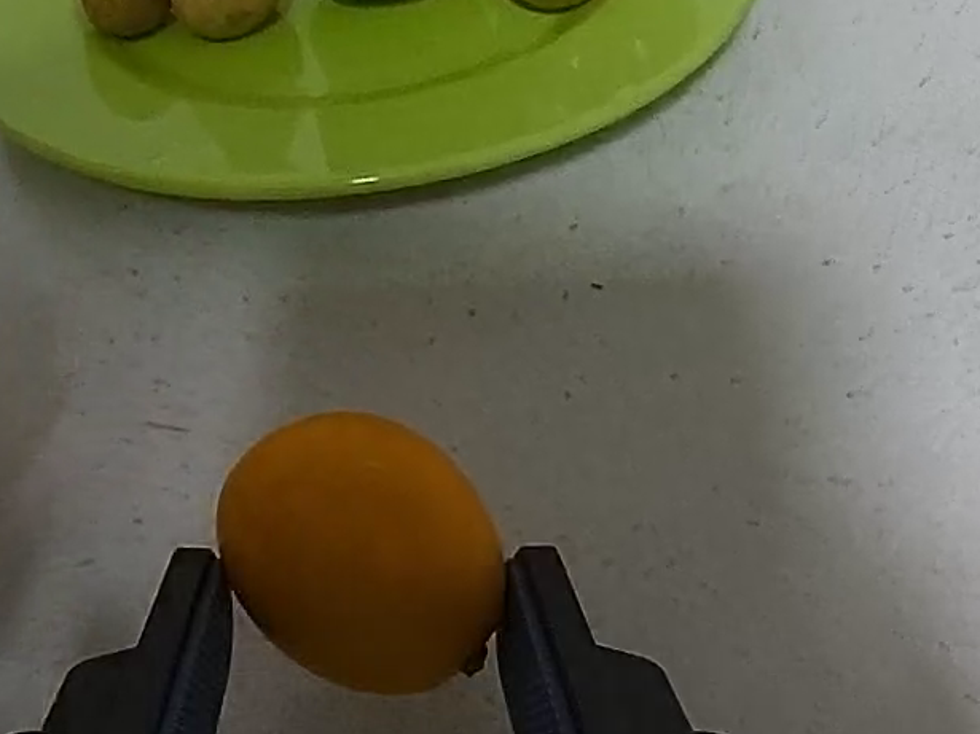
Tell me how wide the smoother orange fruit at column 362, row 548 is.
approx. 31mm
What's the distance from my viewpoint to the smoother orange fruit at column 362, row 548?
approx. 106mm
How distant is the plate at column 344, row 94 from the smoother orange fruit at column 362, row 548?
approx. 134mm
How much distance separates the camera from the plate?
approx. 217mm
